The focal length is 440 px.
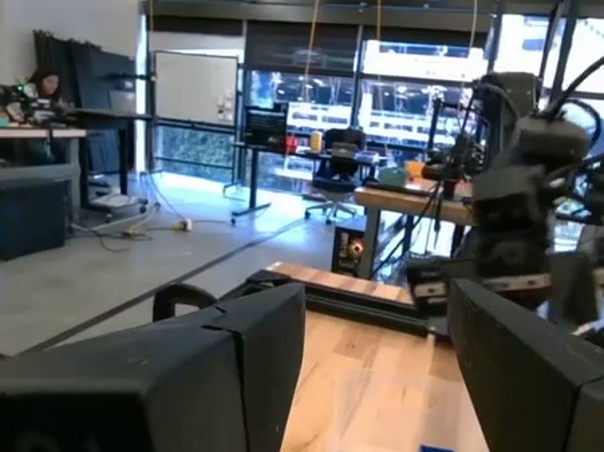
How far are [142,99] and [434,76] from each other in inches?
122.52

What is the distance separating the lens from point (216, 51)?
4.89m

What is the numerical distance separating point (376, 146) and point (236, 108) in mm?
1571

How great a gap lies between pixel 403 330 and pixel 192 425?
664 mm

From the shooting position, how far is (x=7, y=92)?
11.383 ft

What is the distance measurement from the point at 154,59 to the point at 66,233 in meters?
2.37

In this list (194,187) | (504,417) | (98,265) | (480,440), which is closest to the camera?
(504,417)

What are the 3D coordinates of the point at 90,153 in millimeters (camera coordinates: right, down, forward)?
(-1931, -670, 4128)

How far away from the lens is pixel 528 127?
1.194 feet

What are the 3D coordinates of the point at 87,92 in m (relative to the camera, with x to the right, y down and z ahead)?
(-2.055, -1.286, 4.330)

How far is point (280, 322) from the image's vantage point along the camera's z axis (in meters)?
0.08

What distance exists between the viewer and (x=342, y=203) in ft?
12.29

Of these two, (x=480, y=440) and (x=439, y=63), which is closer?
(x=480, y=440)

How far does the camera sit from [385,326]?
2.237 feet

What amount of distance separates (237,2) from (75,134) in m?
2.38

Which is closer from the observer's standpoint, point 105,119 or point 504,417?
point 504,417

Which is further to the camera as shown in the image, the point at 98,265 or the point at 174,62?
the point at 174,62

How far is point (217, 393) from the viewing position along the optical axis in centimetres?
5.6

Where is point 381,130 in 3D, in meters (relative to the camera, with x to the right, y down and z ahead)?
(0.801, -0.962, 4.311)

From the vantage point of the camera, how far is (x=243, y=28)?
474.7cm

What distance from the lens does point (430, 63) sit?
13.544 ft

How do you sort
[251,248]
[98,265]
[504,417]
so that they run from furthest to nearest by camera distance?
[251,248] → [98,265] → [504,417]

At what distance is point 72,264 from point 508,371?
334.0cm
